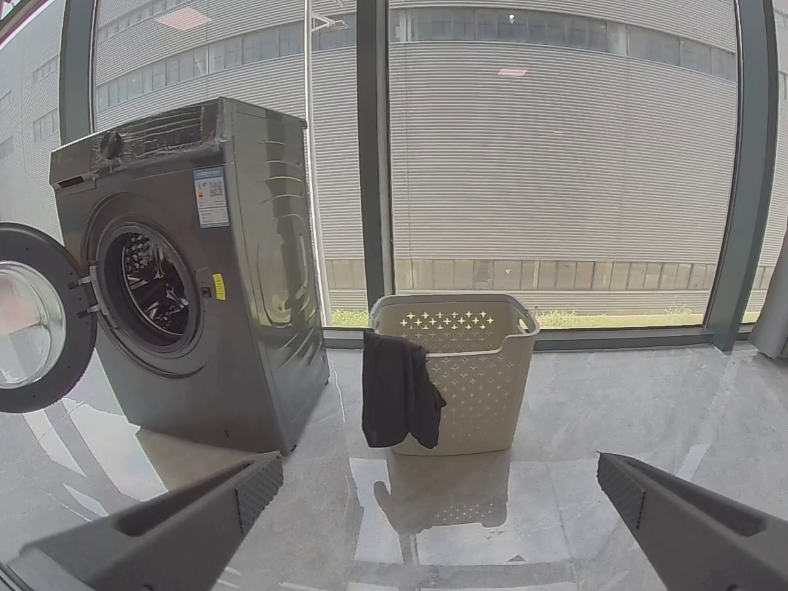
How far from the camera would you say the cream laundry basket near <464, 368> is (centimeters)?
About 69.9 cm

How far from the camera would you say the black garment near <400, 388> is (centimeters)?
About 67.3 cm

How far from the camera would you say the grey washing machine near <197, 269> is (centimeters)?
About 60.1 cm

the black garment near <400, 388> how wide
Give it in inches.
About 6.4 in

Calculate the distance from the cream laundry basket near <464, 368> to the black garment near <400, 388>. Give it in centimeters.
About 14.1 cm

